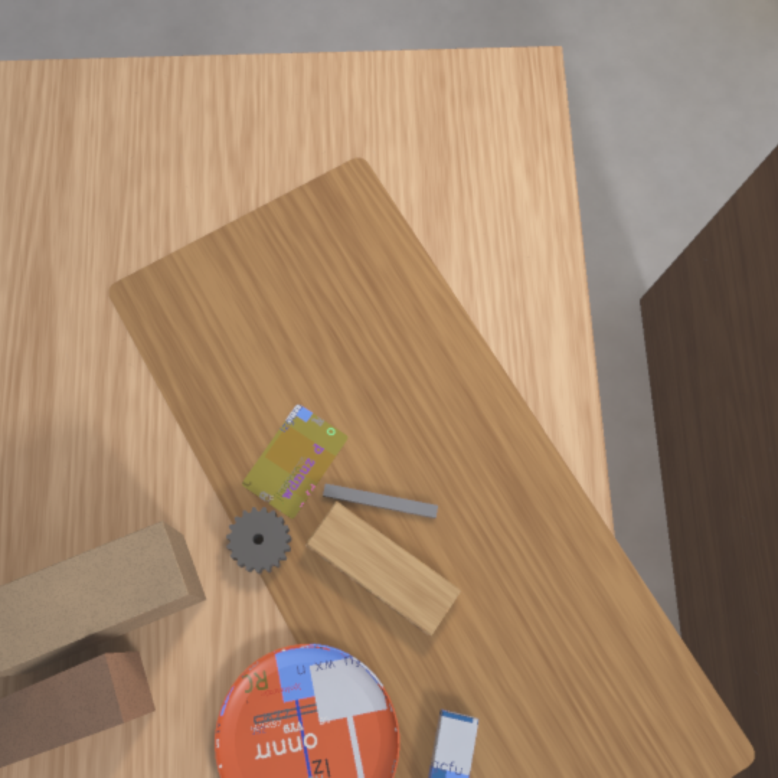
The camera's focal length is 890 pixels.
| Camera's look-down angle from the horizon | 74° |
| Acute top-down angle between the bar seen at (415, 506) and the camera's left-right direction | 10° |
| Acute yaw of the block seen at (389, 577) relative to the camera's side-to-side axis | 35° |
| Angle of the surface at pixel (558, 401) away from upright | 90° |
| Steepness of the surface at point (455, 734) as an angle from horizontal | 0° |
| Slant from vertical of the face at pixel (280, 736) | 90° |
